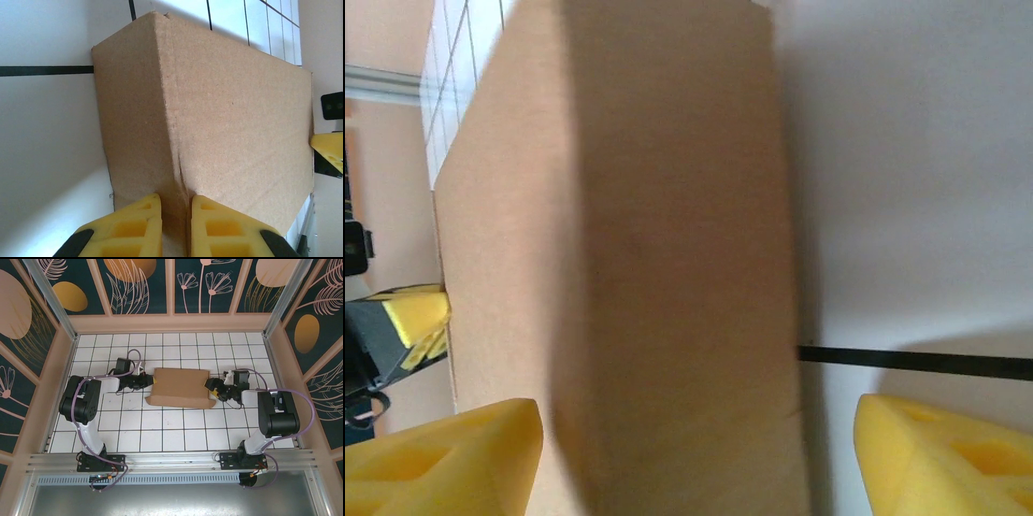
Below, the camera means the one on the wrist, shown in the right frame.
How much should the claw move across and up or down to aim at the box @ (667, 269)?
left: 0.6cm; up: 3.3cm
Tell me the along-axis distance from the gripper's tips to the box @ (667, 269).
0.8cm
